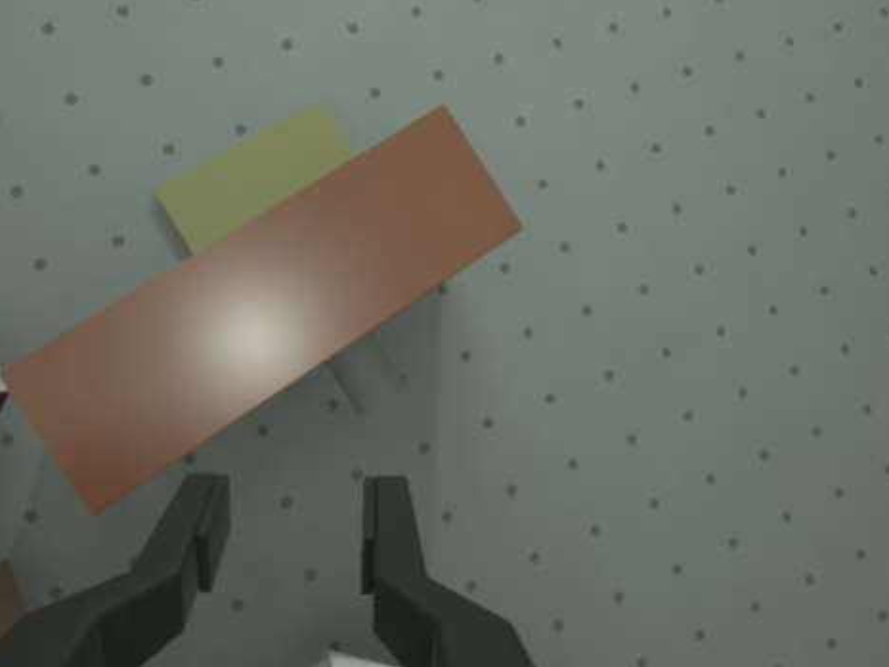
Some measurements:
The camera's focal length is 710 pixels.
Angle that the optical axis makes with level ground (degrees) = 74 deg
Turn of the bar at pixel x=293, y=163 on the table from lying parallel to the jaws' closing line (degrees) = 33 deg
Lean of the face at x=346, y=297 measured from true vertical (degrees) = 90 deg
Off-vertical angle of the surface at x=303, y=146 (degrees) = 90 deg
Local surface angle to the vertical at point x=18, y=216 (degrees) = 90 deg
